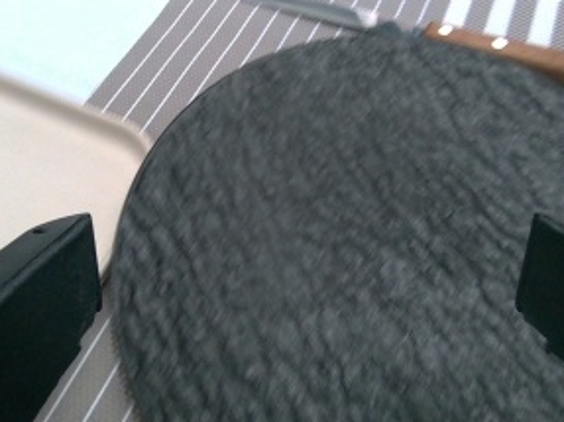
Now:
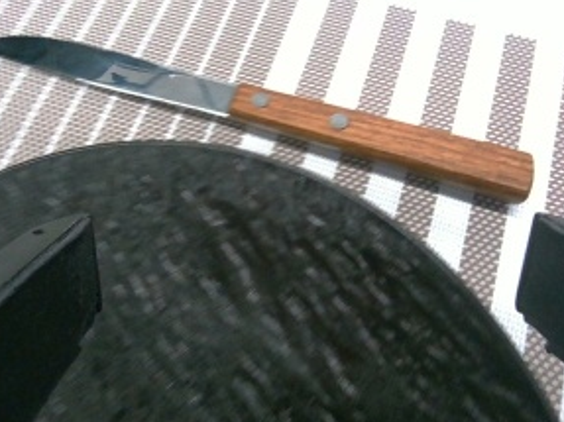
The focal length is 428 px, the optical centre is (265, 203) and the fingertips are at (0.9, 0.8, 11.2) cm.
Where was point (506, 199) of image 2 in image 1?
out of view
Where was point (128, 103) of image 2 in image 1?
[350, 31]
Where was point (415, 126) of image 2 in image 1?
[549, 48]
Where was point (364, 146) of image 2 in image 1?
[516, 58]
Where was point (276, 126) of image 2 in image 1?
[457, 46]
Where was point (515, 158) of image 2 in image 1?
out of view
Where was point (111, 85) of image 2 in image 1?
[337, 21]
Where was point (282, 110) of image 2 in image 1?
[460, 37]
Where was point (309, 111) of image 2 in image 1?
[479, 38]
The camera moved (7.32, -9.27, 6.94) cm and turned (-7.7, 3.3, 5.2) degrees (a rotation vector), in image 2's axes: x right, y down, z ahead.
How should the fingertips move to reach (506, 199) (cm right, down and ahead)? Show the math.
Same point in image 1: out of view, so can't triangulate
Depth by eye ≈ 13.1 cm
Right of the camera = (x − centre x) × depth / focal length = (506 − 265) × 13.1 / 428 = 7.4 cm
Down from the camera = (y − centre y) × depth / focal length = (199 − 203) × 13.1 / 428 = -0.1 cm
Offset = (right, down, depth) − fingertips = (7.4, -0.1, 13.1) − (0.9, 0.8, 11.2) = (6.5, -0.9, 1.9) cm
Between the fingers? no
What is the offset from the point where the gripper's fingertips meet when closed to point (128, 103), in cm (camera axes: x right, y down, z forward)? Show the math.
Same point in image 1: (350, 31)
Lens distortion: small
Without the rotation = (350, 31) rotated by (7.7, -3.3, -5.2) degrees = (310, -45)
Parallax in x = 310 − 128 = 182 px
Pixels from centre = 310 − 265 = 45 px
Depth = (focal length × move right − pixels from centre × move ahead) / parallax = (428 × 7.32 − 45 × 6.94) / 182 = (3132.96 − 312.3) / 182 = 2820.66 / 182 = 15.5 cm
Right of the camera = (x − centre x) × depth / focal length = (128 − 265) × 15.5 / 428 = -5.0 cm
Down from the camera = (y − centre y) × depth / focal length = (103 − 203) × 15.5 / 428 = -3.6 cm
Offset = (right, down, depth) − fingertips = (-5.0, -3.6, 15.5) − (0.9, 0.8, 11.2) = (-5.9, -4.4, 4.3) cm
Between the fingers? no
